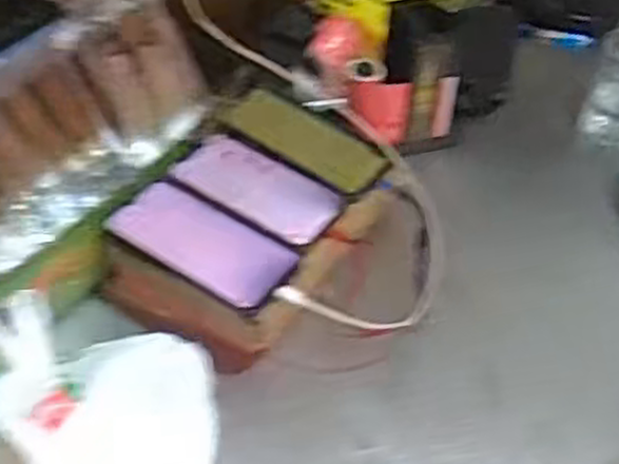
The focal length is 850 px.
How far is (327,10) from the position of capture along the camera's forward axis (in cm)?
99.4

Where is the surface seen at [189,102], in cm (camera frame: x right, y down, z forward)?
(-11.9, -12.8, 84.3)

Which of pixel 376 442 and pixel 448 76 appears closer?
pixel 376 442

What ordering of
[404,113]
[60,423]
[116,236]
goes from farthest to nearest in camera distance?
[404,113] → [116,236] → [60,423]

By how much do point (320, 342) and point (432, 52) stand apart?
313mm

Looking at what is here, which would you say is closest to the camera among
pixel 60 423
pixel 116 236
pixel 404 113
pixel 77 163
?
pixel 60 423

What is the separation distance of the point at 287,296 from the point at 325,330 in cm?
9.6

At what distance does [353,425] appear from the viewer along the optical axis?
72.8cm

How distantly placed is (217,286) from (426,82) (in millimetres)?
327

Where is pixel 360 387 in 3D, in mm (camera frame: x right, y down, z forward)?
(44, 136, 745)

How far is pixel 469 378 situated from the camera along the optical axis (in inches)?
29.48

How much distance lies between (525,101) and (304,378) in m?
0.448

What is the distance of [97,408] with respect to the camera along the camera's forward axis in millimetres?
623

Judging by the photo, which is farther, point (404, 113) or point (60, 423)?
point (404, 113)

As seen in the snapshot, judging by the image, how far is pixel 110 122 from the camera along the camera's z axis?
0.815 metres

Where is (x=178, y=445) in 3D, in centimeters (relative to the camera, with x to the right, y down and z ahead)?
(-9.6, 15.7, 63.6)

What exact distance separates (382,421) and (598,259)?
31.5 centimetres

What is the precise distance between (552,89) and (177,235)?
50.5cm

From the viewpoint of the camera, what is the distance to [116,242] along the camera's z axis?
0.727 m

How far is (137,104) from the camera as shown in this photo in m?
0.824

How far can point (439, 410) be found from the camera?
0.737 meters

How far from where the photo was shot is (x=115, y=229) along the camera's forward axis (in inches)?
27.84

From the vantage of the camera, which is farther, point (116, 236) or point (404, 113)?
point (404, 113)
